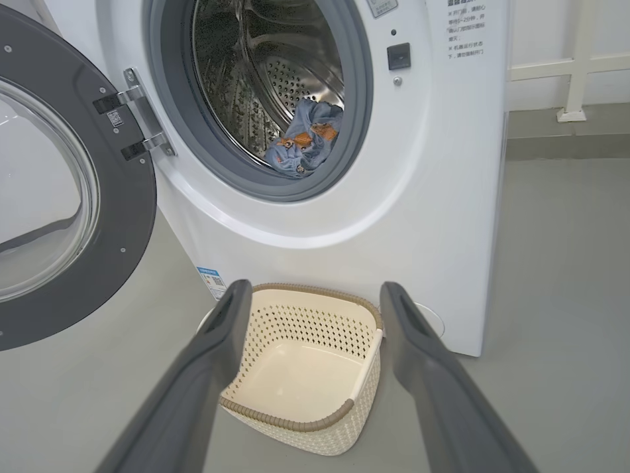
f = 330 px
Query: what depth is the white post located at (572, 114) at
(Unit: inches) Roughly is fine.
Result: About 34 in.
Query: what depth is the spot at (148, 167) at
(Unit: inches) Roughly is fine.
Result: About 20 in.
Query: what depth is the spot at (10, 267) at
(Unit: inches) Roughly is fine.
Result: About 16 in.
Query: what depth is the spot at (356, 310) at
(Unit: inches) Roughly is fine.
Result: About 20 in.
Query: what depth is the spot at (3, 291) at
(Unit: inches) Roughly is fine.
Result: About 16 in.
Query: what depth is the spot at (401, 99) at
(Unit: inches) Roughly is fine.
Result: About 13 in.
